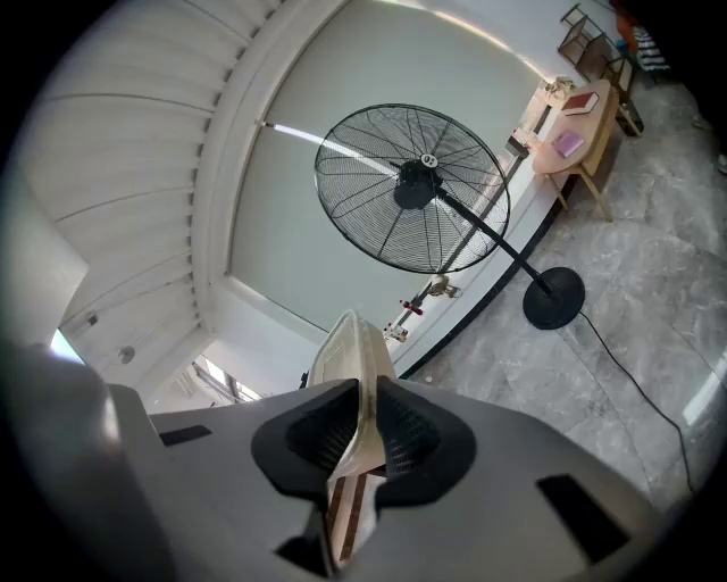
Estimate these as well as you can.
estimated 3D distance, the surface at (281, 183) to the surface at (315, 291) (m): 1.21
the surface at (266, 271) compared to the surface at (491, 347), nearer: surface at (491, 347)
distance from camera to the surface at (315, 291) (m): 1.93
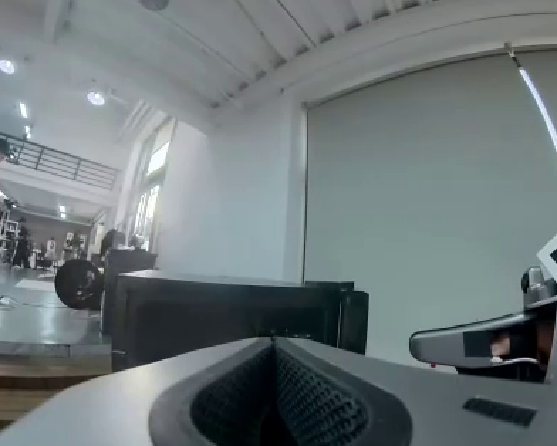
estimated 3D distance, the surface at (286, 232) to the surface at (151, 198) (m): 4.38
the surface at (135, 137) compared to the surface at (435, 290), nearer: surface at (435, 290)
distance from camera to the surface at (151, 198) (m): 4.65
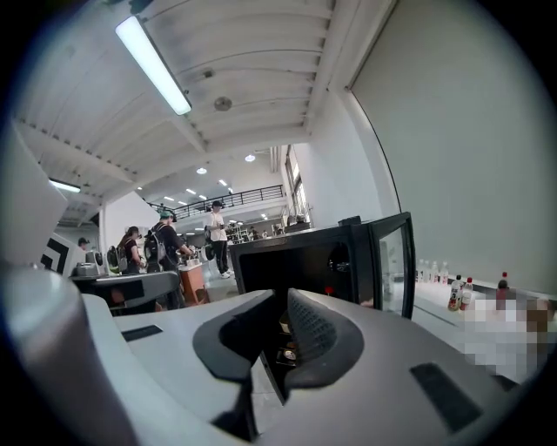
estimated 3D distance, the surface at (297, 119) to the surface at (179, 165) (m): 2.49
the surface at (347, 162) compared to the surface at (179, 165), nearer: surface at (347, 162)
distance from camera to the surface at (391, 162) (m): 1.05
